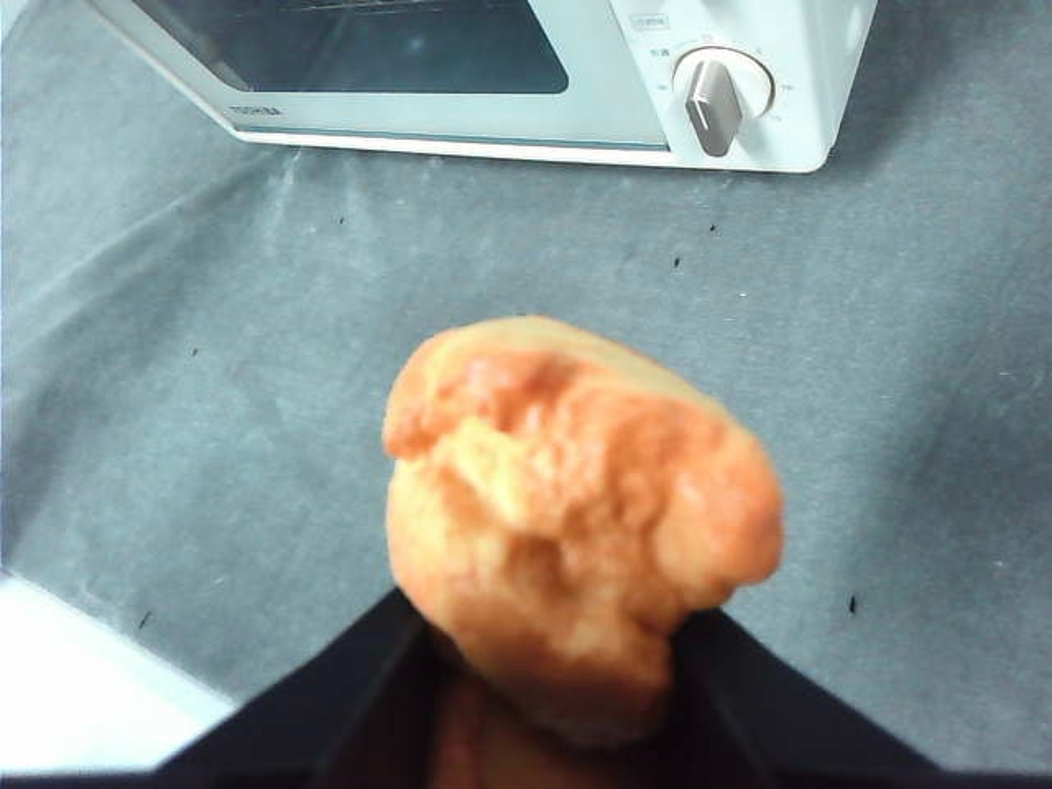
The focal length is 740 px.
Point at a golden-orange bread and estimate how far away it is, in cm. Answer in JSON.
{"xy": [567, 510], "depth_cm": 8.0}
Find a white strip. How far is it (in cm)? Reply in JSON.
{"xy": [81, 707], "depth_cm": 38.8}
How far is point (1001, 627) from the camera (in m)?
0.24
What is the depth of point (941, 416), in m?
0.27
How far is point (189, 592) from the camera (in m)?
0.39
